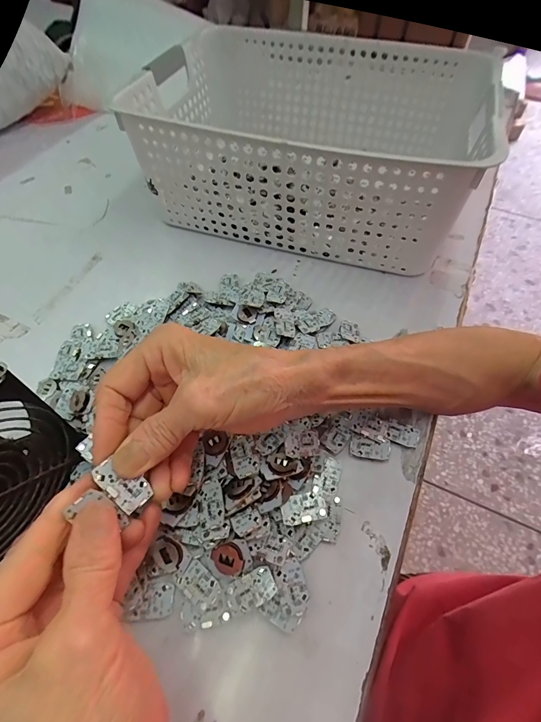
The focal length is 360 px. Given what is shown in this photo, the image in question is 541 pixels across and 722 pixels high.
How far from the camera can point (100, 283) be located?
0.375m

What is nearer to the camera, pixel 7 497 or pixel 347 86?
pixel 7 497

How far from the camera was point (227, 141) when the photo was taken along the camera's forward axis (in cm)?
30.5

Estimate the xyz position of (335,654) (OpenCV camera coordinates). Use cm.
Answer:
(3.7, 16.8, 20.6)

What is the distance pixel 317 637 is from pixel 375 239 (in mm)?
316

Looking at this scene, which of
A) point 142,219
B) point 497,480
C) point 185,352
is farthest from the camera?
point 497,480

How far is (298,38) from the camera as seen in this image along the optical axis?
17.64 inches

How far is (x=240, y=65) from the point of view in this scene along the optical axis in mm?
473

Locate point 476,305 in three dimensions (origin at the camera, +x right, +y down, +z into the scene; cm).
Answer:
(83.7, -22.5, 145.6)

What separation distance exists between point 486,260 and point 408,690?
1.760 m

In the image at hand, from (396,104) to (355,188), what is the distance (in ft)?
0.918

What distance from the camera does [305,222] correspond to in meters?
0.353

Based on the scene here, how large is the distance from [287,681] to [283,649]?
0.048 ft

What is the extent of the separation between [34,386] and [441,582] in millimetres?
418

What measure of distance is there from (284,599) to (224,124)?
578mm

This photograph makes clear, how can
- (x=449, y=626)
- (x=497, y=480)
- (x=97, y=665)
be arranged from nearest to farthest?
1. (x=97, y=665)
2. (x=449, y=626)
3. (x=497, y=480)

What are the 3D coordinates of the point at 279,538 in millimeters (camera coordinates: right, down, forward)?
(6, 112, 226)

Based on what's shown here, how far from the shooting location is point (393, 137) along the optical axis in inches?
19.35

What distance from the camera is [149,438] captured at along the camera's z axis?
183mm

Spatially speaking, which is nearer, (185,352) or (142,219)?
(185,352)

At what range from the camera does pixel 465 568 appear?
928 millimetres

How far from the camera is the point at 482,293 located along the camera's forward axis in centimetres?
149.0

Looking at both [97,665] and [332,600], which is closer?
[97,665]
